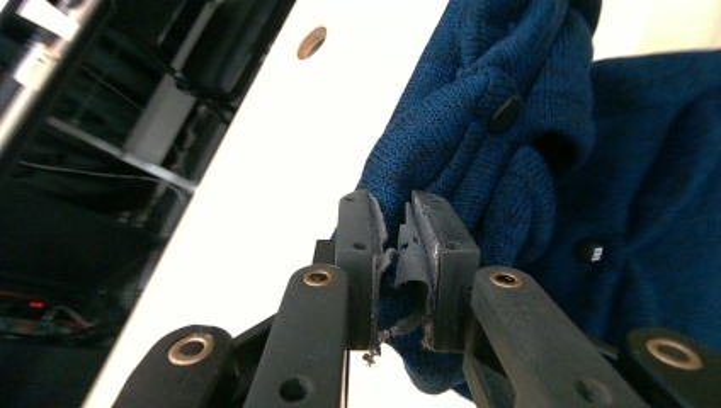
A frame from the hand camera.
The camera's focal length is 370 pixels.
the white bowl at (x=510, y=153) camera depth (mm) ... can't see any white bowl
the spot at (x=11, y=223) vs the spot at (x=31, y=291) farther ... spot at (x=31, y=291)
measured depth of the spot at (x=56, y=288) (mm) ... 1788
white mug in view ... no
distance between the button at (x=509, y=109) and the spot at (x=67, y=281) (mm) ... 2290
